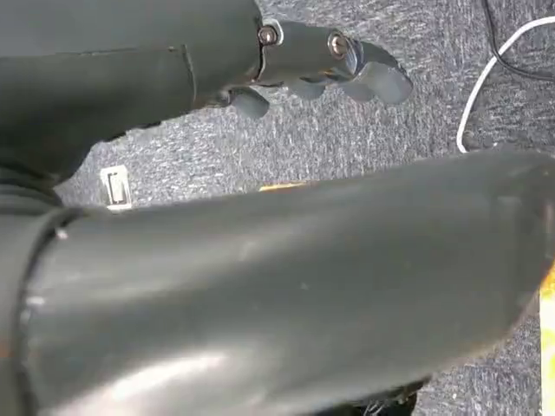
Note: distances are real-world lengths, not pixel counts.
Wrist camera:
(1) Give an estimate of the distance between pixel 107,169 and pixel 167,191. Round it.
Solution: about 0.15 m
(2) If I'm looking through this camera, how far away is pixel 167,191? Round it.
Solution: about 0.62 m
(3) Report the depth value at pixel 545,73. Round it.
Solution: about 0.32 m
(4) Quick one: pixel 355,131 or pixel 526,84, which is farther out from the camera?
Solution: pixel 355,131
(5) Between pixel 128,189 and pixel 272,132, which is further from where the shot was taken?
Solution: pixel 128,189
